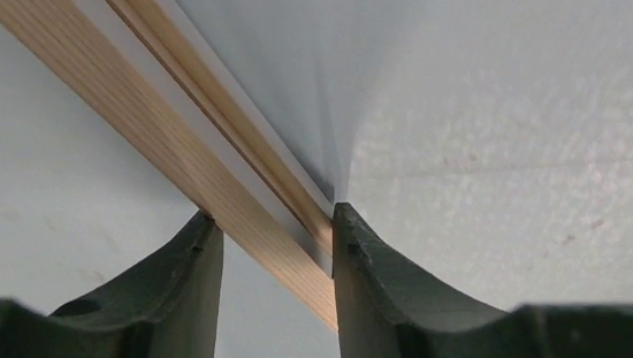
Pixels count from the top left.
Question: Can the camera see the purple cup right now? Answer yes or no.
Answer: No.

Question: Give a pixel on a rail, and its distance along the optical axis in inches. It may not be in the frame, in which case answer not visible.
Answer: (151, 92), 3.9 in

Question: Which sits further from the lens, point (283, 12) or point (114, 287)?
Answer: Point (283, 12).

Question: Compute the depth of point (428, 14) in camera coordinates. (in inches)
Answer: 4.2 in.

